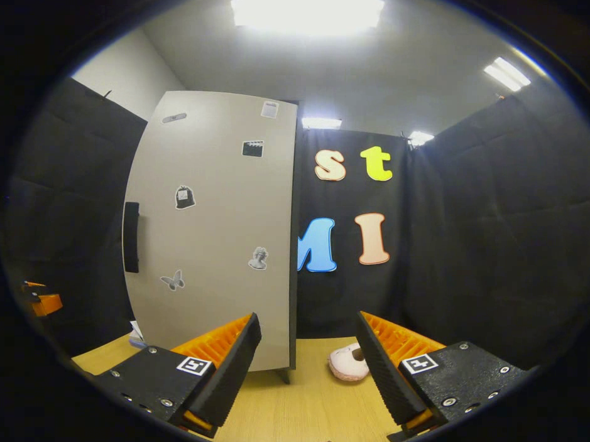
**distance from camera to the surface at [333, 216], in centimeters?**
roughly 101 centimeters

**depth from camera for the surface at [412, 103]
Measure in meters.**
roughly 1.76 meters

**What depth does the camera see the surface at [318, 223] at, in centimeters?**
roughly 100 centimeters

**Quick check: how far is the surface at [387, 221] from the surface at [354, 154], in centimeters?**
roughly 50 centimeters

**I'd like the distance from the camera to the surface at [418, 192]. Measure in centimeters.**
roughly 97 centimeters

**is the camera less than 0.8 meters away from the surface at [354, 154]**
no

